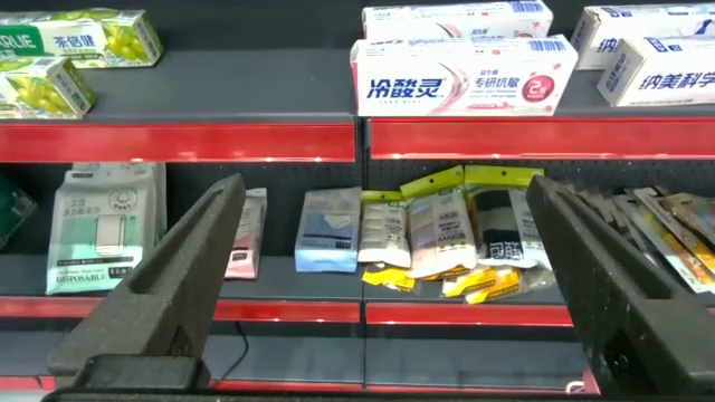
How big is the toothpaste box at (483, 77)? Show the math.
Actual size ≈ 18.8 cm
Edges: (355, 80), (570, 75)
Apparent size = √((570 − 355)² + (80 − 75)²) = 215 px
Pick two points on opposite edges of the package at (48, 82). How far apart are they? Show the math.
Actual size ≈ 5.7 cm
Edges: (48, 57), (48, 117)
Apparent size = 117 − 57 = 60 px
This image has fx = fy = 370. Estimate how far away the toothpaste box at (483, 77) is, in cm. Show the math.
Distance = focal length × actual size / apparent size = 370 × 18.8 / 215 = 32.4 cm
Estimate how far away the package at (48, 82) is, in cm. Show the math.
Distance = focal length × actual size / apparent size = 370 × 5.7 / 60 = 35.1 cm
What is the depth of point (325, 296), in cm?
69.1
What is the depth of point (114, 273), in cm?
69.1
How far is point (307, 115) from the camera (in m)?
0.35
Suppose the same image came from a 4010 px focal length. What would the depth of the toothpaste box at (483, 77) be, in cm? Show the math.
Distance = focal length × actual size / apparent size = 4010 × 18.8 / 215 = 350.6 cm
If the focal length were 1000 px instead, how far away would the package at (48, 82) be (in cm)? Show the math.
Distance = focal length × actual size / apparent size = 1000 × 5.7 / 60 = 95.0 cm
